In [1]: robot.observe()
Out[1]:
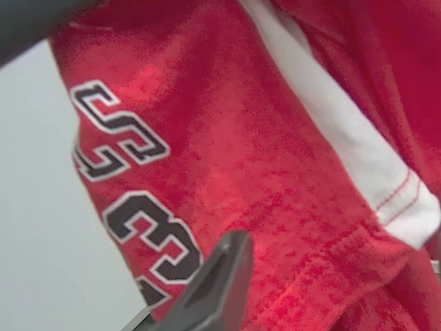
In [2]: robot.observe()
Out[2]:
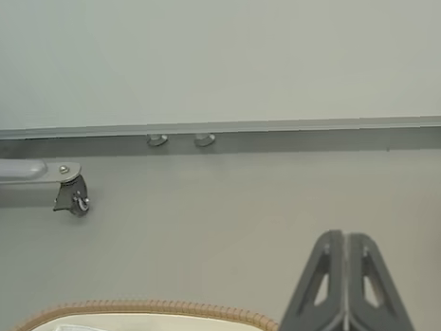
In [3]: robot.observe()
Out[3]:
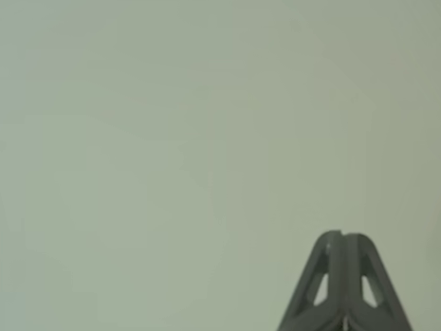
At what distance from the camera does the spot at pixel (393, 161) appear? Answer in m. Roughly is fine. Approximately 0.71 metres.
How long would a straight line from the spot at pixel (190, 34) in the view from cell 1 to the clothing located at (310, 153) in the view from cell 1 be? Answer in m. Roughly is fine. Approximately 0.05 metres.
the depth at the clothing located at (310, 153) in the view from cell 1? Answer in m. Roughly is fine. Approximately 0.13 metres.
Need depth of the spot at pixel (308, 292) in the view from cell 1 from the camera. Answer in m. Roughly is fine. Approximately 0.12 metres.
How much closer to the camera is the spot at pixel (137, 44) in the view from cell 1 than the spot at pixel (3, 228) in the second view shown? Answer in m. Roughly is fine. 0.72 metres.
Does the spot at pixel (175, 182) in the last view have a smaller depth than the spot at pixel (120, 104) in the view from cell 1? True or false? False.
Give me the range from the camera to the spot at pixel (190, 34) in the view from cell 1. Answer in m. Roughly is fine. Approximately 0.14 metres.
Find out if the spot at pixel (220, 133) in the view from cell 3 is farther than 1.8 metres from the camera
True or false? False.
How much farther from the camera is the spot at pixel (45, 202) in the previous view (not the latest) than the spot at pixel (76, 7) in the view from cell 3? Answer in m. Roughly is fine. 0.22 metres.
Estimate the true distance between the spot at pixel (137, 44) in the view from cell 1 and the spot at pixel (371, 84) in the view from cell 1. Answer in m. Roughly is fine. Approximately 0.07 metres.
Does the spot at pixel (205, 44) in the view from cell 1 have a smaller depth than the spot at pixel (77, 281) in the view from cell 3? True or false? True.
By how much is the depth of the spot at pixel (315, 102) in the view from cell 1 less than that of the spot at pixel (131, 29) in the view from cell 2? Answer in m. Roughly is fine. 0.63 metres.
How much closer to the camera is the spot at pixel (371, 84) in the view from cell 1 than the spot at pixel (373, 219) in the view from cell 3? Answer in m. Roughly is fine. 0.63 metres.
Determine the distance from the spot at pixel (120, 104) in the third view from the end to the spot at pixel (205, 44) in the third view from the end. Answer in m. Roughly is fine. Approximately 0.03 metres.
